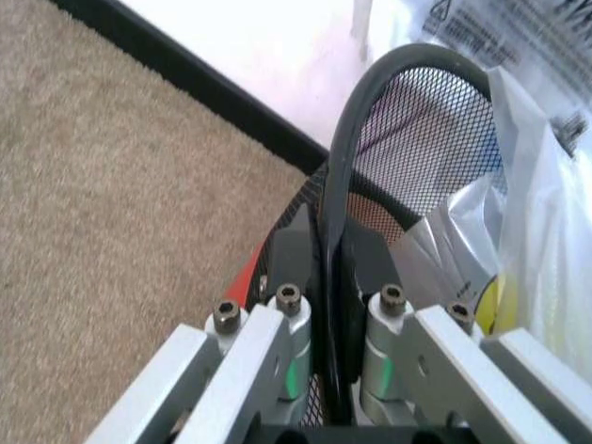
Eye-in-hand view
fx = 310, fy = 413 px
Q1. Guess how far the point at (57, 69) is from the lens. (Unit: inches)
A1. about 13.7 in

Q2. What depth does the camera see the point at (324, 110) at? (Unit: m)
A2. about 0.408 m

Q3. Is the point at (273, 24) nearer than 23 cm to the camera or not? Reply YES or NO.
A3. NO

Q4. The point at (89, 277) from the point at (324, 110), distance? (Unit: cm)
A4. about 30.4 cm

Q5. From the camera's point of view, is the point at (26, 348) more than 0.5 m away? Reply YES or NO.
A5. NO

